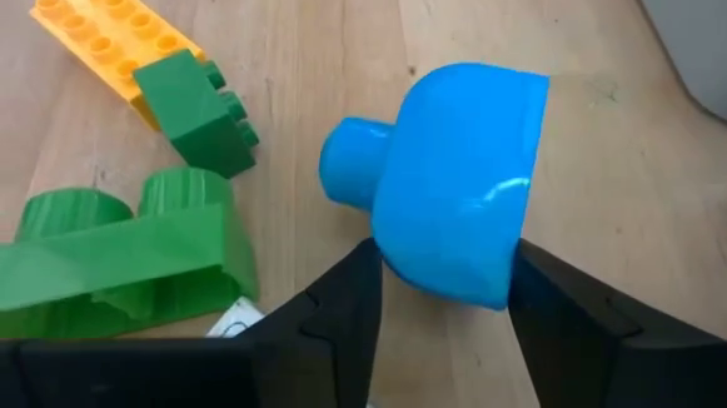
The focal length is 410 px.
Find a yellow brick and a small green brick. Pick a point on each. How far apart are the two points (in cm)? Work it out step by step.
Yellow brick: at (95, 18), depth ~ 15.1 cm
Small green brick: at (202, 115), depth ~ 12.1 cm
Gap in the image plane ~ 6.9 cm
Depth gap = 15.1 - 12.1 = 3.0 cm
Distance = sqrt(gap in the image plane**2 + depth gap**2) = sqrt(6.9**2 + 3.0**2) = 7.5 cm
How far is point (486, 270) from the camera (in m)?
0.092
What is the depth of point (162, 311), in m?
0.119
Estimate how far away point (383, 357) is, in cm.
12.3
